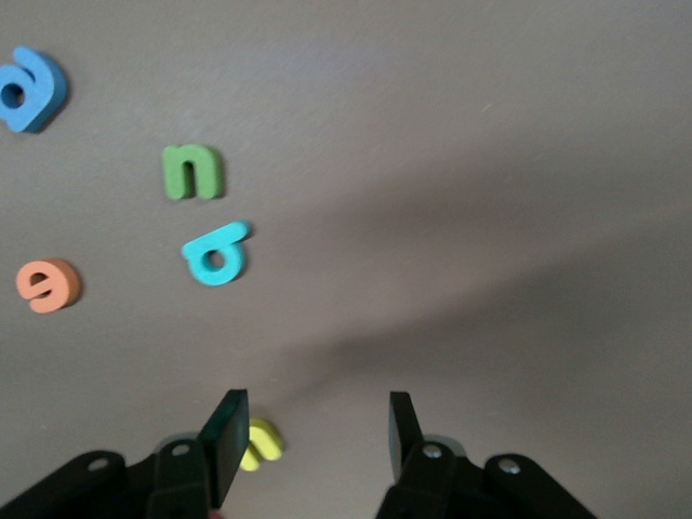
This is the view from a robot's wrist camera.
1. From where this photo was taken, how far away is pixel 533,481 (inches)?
3.9in
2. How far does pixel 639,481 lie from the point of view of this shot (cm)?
22.4cm
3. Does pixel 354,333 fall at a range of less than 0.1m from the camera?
no
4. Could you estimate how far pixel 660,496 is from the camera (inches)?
8.9in
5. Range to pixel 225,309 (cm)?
20.9cm
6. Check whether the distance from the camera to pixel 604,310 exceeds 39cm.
no
